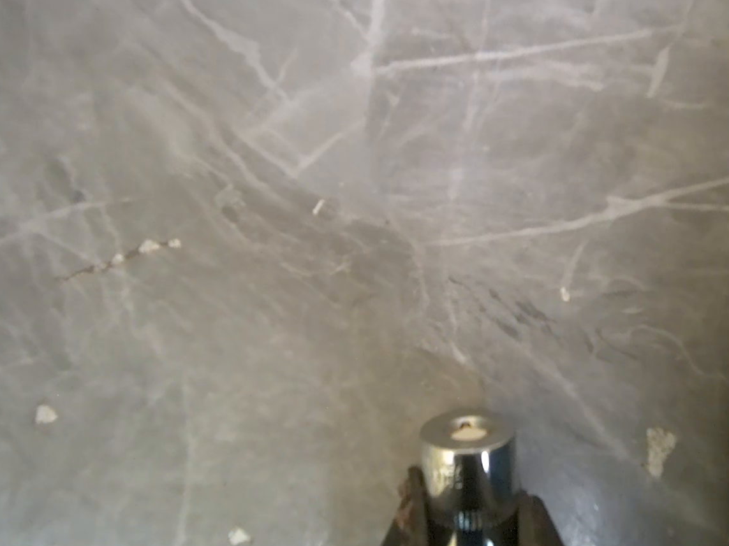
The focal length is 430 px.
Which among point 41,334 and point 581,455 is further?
point 41,334

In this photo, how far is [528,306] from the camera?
0.303 feet

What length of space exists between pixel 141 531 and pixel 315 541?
0.04 meters

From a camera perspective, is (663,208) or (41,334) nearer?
(663,208)

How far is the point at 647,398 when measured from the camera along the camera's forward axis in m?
0.09

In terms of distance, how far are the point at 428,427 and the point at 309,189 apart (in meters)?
0.06

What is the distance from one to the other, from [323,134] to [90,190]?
5.2 cm

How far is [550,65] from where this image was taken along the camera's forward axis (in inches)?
3.57

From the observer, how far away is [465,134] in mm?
95

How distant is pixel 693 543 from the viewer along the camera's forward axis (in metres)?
0.09

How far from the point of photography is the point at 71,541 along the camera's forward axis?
11.3 centimetres

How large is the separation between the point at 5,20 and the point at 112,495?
10.0 cm

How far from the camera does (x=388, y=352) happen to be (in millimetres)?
99

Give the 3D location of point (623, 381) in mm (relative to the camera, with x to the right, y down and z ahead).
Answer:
(60, 24, 88)

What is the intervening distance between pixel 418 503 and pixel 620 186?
0.258 ft

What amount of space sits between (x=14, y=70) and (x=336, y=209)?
0.07m

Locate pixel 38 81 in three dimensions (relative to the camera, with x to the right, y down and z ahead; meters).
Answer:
(-0.068, -0.039, 0.113)

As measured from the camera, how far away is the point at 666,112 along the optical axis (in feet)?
0.28

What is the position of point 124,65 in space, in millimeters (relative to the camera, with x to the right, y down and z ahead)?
(-50, -43, 109)

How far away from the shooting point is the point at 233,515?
106 millimetres

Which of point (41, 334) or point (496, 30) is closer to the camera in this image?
point (496, 30)
